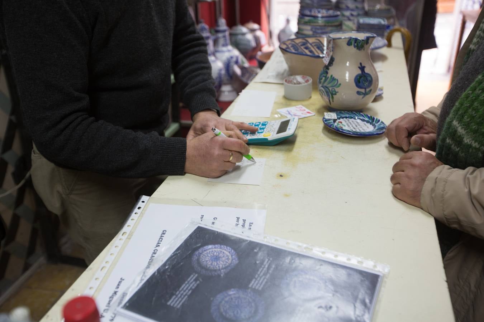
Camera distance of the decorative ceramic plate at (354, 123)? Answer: Roughly 4.5 feet from the viewpoint.
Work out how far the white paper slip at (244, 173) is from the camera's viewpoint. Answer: 3.9 feet, roughly.
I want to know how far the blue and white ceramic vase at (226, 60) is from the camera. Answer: It's roughly 8.0 feet from the lens.
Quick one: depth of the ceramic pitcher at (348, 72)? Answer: Estimated at 4.6 feet.
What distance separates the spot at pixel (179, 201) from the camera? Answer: Somewhere near 3.6 feet.
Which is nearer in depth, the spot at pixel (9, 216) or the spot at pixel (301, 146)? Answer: The spot at pixel (301, 146), by the look of it.
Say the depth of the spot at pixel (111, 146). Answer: I'd estimate 3.9 feet.
